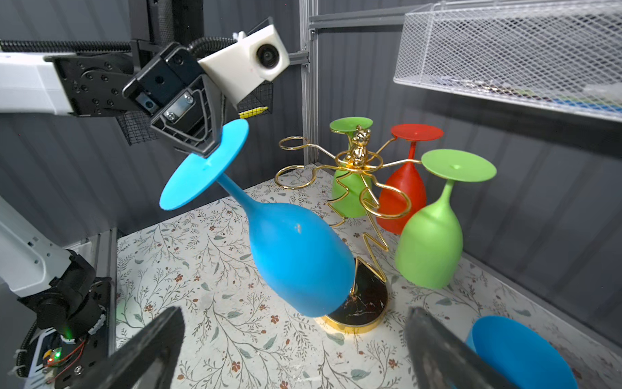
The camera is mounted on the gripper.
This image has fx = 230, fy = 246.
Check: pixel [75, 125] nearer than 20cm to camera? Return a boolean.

False

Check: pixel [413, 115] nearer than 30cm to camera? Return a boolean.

False

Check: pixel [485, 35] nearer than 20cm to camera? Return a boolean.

False

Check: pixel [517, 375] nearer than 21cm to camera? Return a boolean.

False

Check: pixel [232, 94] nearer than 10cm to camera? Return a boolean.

False

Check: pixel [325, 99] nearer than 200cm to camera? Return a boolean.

True

